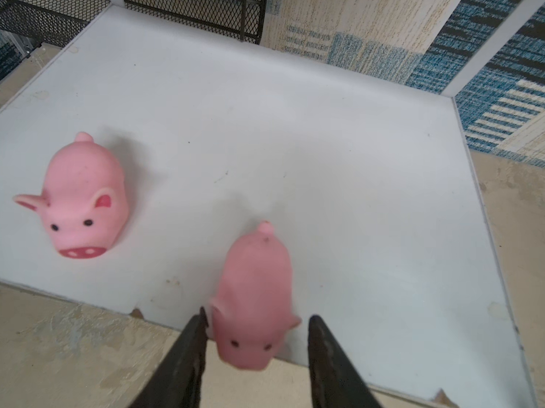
> For the fingers to point straight at the pink pig at <80, 205>, how much horizontal and vertical travel is needed, in inches?
2.7 inches left; 1.6 inches up.
> What is the remaining forward travel for the fingers to reach the pink pig at <80, 205>, in inches?
0.9 inches.
